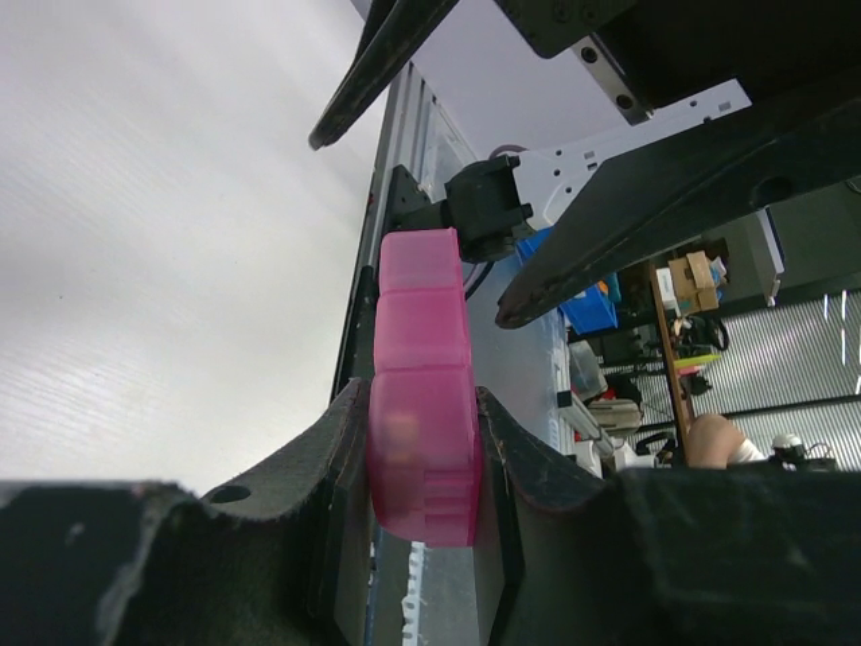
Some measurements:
How far should the jaws open to grab the pink pill box located at (423, 434)? -> about 22 millimeters
depth from camera for the pink pill box located at (423, 434) -> about 107 millimeters
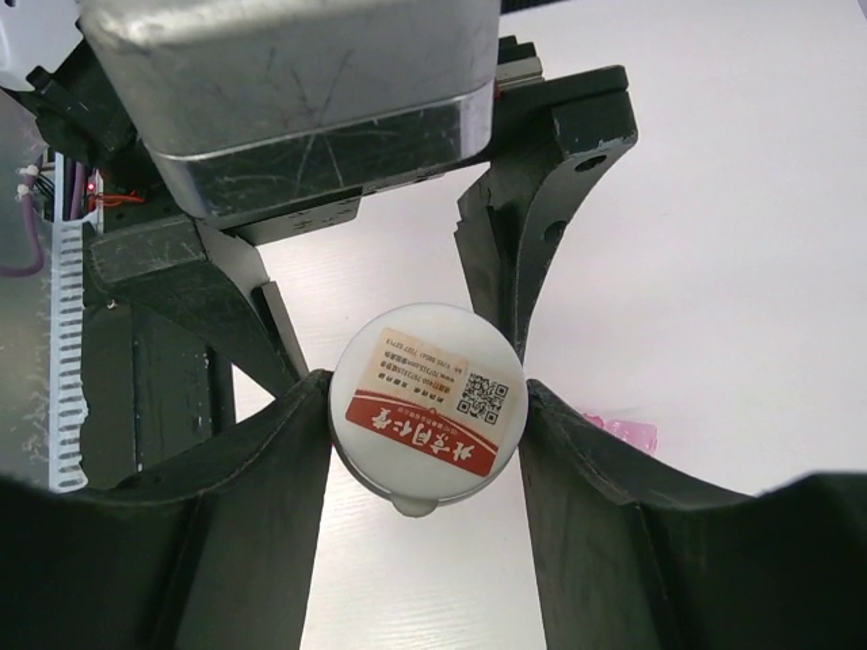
How far should the jaws open to grab the small white bottle located at (428, 385)? -> about 40 millimeters
depth from camera for the small white bottle located at (428, 385) -> about 106 millimeters
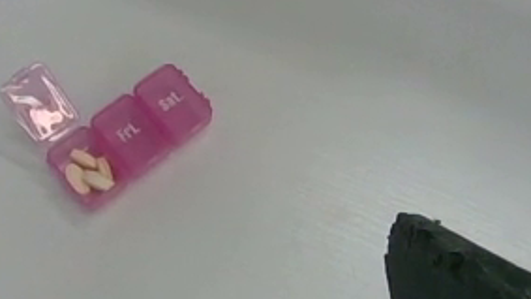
How far should the jaws open to grab the lid located at (32, 94)? -> about 28 millimeters
depth from camera for the pill box located at (100, 157) -> about 385 millimeters
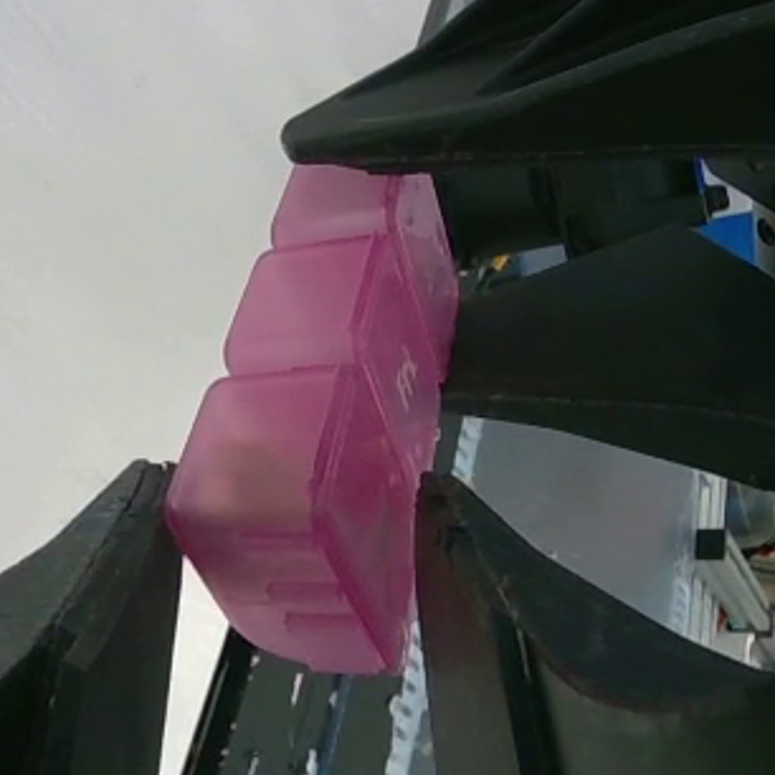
depth from camera for the pink pill box located at (305, 457) -> about 120 millimeters
